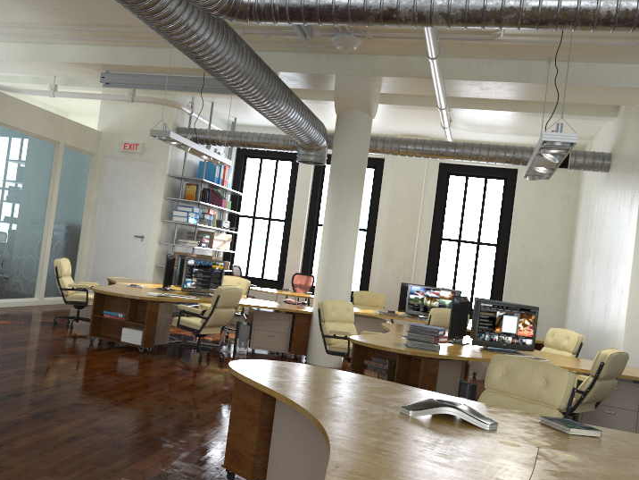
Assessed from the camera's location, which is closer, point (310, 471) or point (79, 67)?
point (310, 471)

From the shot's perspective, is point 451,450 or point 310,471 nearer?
point 451,450

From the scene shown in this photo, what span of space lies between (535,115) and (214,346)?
6486mm

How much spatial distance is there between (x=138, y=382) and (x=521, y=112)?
27.3 feet

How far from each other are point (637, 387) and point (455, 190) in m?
16.6

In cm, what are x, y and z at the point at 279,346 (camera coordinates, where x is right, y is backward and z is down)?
(-60, -1185, 157)

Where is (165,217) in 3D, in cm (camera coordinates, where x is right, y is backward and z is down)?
(-304, -1550, -44)

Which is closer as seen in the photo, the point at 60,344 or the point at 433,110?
the point at 60,344

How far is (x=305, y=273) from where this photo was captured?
61.1ft

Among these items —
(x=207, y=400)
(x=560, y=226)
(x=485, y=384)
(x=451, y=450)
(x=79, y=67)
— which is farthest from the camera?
(x=560, y=226)

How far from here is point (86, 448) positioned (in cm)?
531

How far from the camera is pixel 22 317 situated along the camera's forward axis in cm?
1176

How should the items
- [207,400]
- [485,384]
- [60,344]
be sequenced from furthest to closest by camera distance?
[60,344] → [207,400] → [485,384]

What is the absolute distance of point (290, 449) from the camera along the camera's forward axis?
490cm

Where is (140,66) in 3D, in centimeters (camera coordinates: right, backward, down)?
(-277, -1205, -271)

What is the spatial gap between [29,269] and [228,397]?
7.02 m

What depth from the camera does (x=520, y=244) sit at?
17.7 metres

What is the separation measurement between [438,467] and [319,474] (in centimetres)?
151

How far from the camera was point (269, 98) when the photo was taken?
9888mm

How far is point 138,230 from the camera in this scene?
603 inches

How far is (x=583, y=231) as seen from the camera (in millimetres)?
15874

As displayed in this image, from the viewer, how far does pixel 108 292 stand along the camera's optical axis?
9877mm

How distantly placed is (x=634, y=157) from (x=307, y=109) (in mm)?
4372
